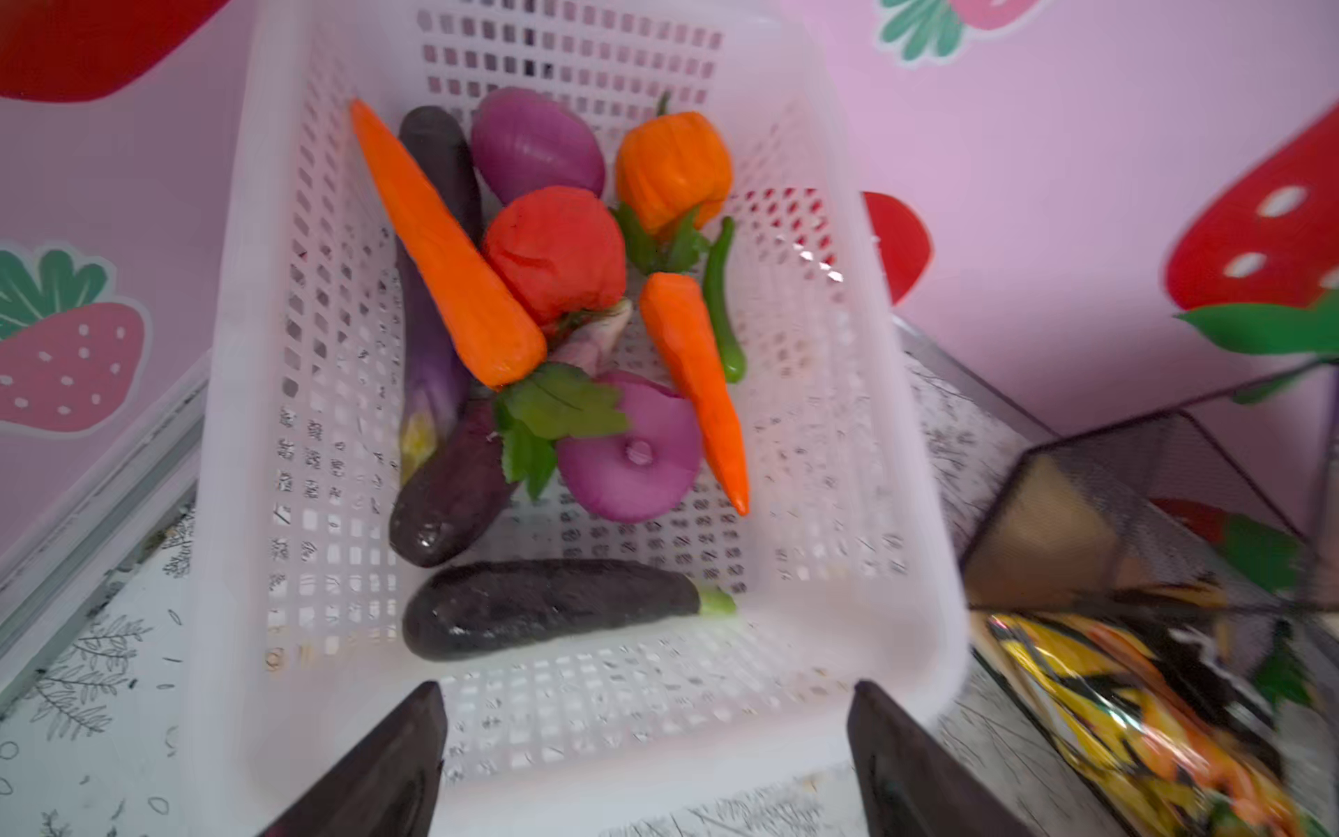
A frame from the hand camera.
Q: With pixel x increasing to the right, is the image centre's x minus the long carrot seen at (448,246)'s x-coordinate positive or negative?
A: Positive.
Q: Sliding a ruler held flat across the picture from its top edge downward, which of the purple onion seen at (630,464) or the tomato seen at (558,250) does the ruler reach first?
A: The tomato.
